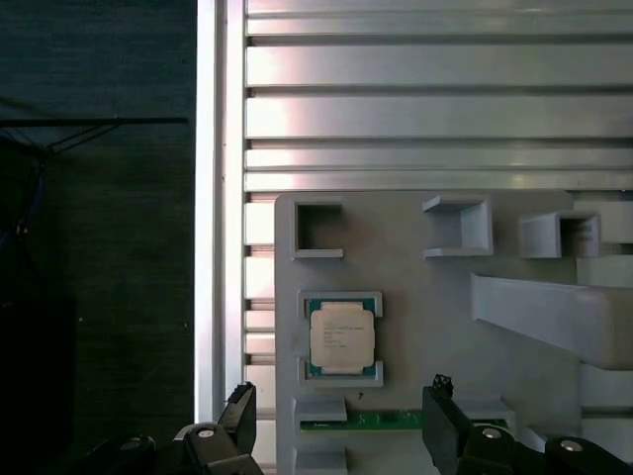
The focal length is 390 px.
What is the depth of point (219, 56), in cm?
29.8
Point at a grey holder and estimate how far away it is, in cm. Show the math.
Pixel: (467, 215)
Endpoints: (457, 195), (458, 256)
Apparent size = √((458 − 457)² + (256 − 195)²) = 61 px
True size ≈ 3.9 cm
Depth = focal length × true size ÷ apparent size = 390 × 3.9 ÷ 61 = 24.9 cm
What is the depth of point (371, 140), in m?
0.293
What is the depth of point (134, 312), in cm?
113.4
